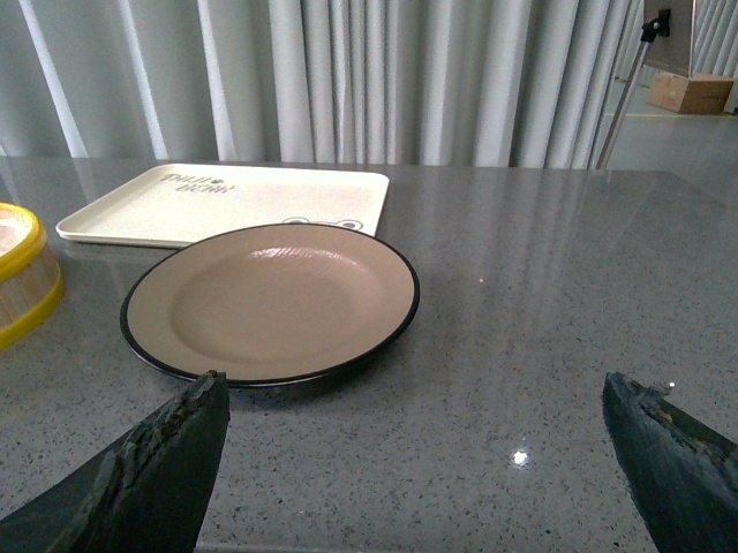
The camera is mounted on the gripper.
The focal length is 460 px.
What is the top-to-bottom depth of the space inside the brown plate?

Around 3.7 cm.

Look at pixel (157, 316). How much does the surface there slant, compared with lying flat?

Around 31°.

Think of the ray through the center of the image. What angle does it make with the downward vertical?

Around 60°.

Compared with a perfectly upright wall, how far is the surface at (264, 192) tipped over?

Around 89°.

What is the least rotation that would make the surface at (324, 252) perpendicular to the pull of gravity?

Around 41°.

